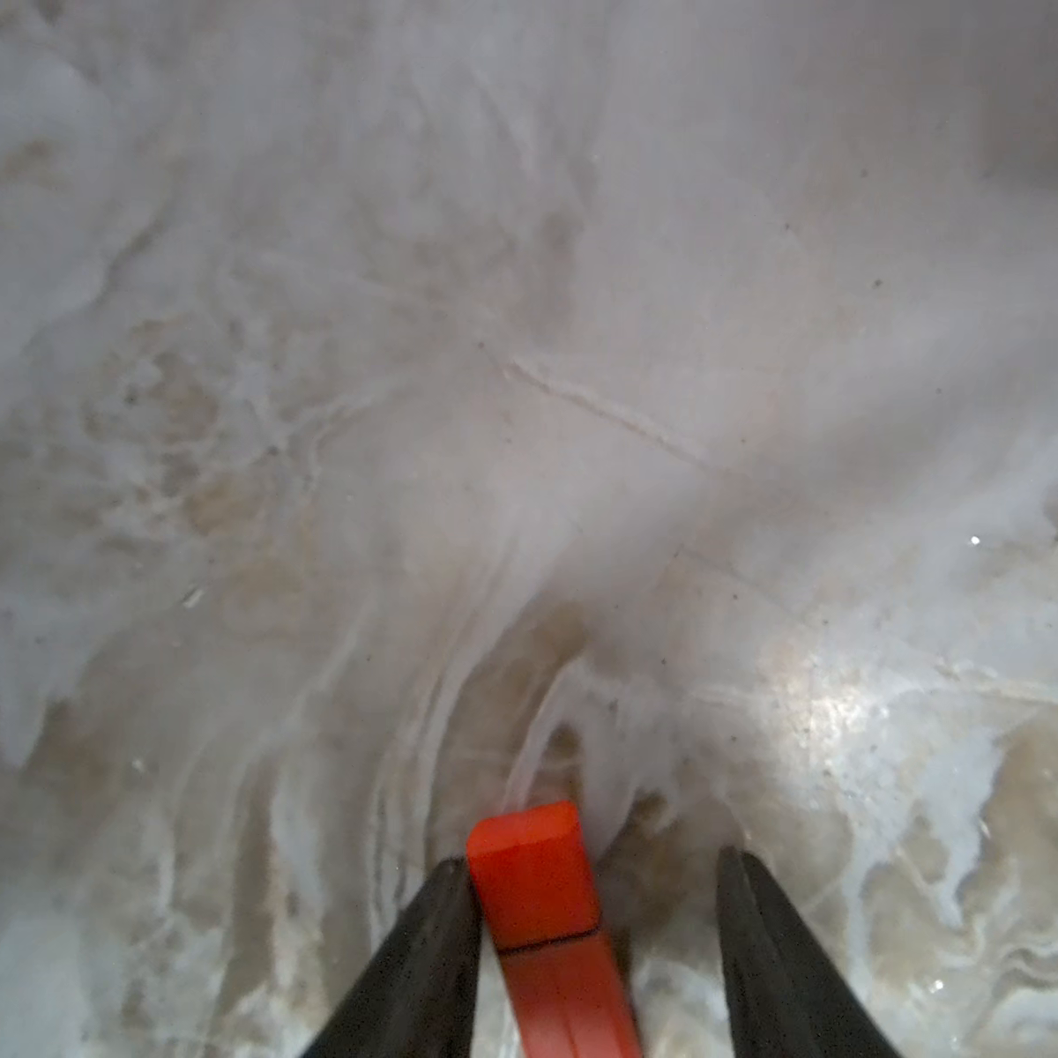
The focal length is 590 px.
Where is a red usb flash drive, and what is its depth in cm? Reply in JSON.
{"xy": [532, 872], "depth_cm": 8.1}
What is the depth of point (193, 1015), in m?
0.09
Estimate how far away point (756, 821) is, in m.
0.09
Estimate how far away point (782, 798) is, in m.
0.09
